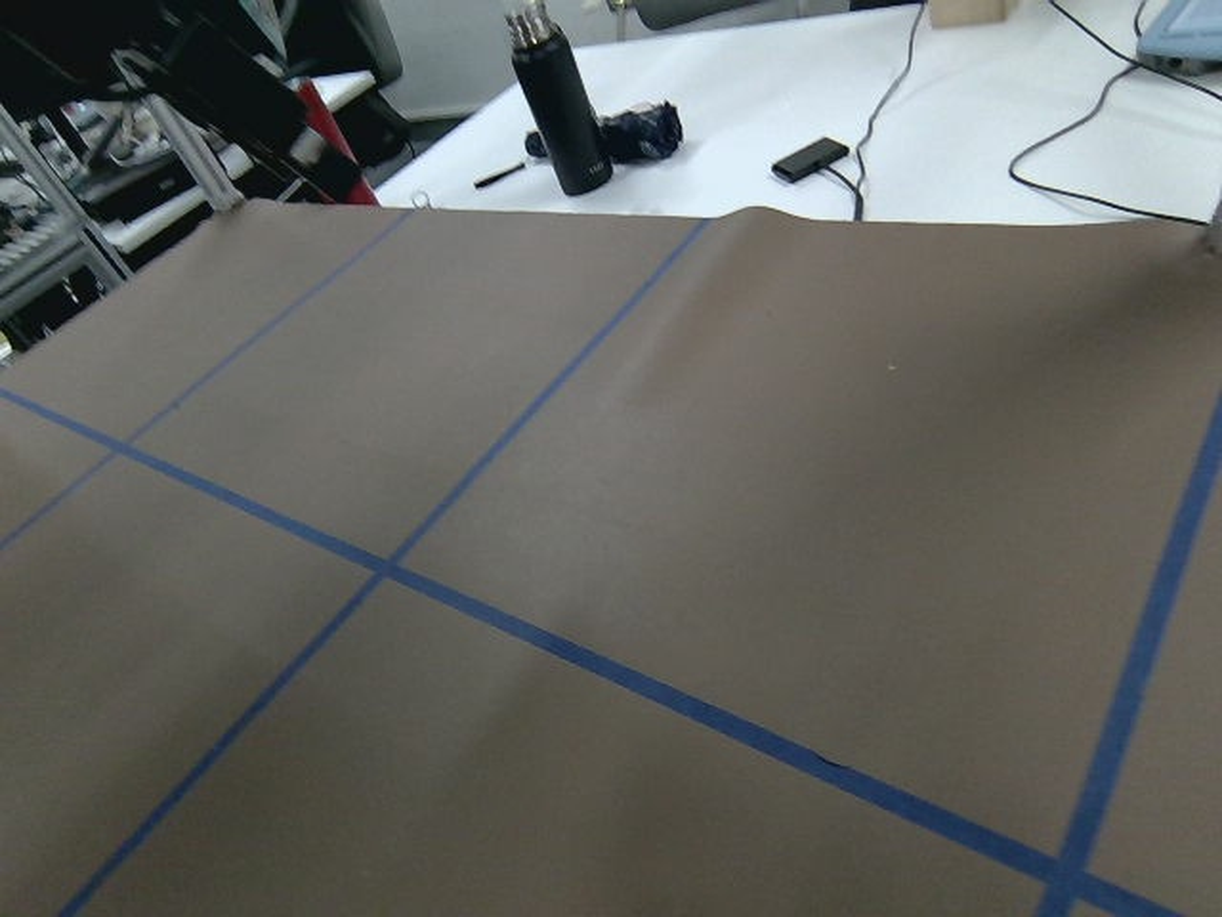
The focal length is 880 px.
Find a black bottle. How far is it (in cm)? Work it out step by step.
Location: (545, 65)
Edges: (530, 105), (583, 85)
Apparent span = sqrt((583 - 530)**2 + (105 - 85)**2) = 57 px
Actual span ~ 5.6 cm
Depth = focal length * actual span / apparent span = 880 * 5.6 / 57 = 86.5 cm
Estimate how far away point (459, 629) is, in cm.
47.1
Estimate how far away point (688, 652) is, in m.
0.42
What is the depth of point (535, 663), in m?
0.44
